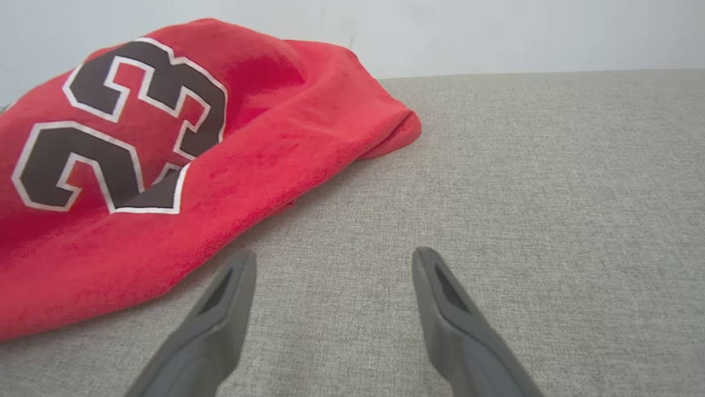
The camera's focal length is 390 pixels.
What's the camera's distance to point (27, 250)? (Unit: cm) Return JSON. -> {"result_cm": 16.2}
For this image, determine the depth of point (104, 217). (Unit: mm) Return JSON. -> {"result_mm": 173}
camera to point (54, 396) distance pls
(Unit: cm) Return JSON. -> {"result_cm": 13.9}
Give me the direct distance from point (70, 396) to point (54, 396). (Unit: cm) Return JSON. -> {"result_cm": 0.7}
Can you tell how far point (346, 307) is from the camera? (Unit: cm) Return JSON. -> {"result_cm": 15.6}
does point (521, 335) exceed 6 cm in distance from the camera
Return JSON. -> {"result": true}
